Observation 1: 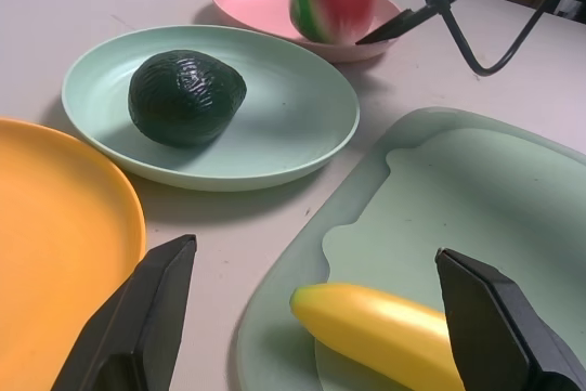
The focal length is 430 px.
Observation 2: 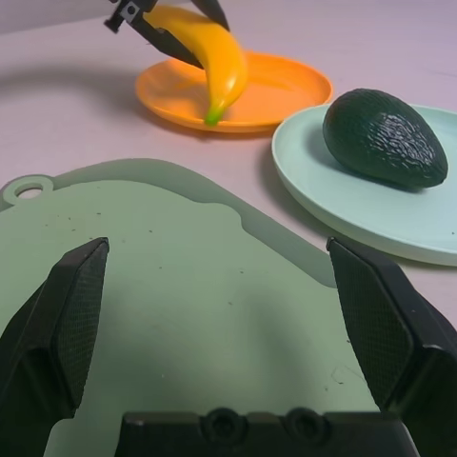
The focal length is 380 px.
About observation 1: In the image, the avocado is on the left.
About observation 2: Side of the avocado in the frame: right.
